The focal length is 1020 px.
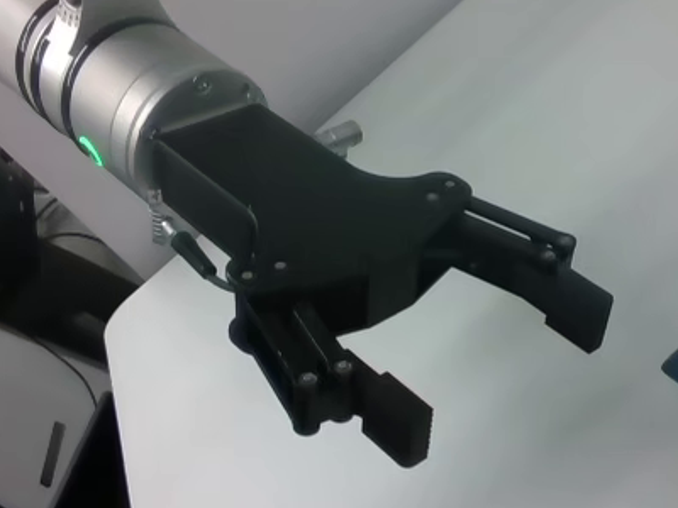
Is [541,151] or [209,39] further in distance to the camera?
[209,39]

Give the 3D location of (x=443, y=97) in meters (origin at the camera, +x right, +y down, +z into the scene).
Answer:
(0.071, -0.108, 0.703)

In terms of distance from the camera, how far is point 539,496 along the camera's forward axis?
15.53 inches

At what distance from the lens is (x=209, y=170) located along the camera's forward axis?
1.060 ft

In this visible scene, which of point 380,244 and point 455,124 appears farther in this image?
point 455,124

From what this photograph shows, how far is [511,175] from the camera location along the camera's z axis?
573 millimetres

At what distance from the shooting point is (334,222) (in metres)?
0.307

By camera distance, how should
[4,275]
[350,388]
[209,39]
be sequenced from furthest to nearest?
[4,275]
[209,39]
[350,388]

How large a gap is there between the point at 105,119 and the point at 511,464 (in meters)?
0.208

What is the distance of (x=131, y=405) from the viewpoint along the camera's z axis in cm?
69.1

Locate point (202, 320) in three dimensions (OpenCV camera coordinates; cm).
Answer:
(-9.3, 4.6, 70.9)

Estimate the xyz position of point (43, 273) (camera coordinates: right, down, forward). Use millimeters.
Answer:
(-540, 37, 1935)

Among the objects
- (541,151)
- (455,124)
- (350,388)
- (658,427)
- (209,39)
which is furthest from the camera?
(209,39)

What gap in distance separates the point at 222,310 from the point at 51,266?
4.342 feet

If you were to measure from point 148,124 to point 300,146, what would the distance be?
52mm

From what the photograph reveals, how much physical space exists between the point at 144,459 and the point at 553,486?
0.309 m

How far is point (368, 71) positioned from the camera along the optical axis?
819mm

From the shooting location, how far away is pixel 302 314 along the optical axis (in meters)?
0.287

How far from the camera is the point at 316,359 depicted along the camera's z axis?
27.8cm

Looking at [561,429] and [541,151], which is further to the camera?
[541,151]

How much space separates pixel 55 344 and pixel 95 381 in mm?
111

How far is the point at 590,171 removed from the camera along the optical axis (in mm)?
525

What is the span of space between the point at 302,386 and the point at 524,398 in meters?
0.193
